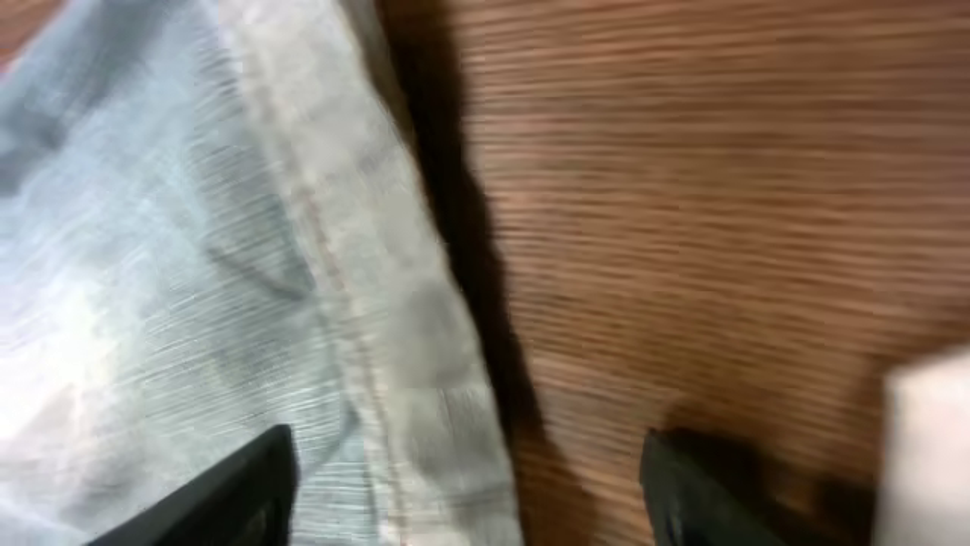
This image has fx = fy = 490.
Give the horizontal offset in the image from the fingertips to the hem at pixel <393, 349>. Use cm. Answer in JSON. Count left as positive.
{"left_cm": 2.1}
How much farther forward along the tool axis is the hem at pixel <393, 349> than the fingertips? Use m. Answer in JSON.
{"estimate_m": 0.028}
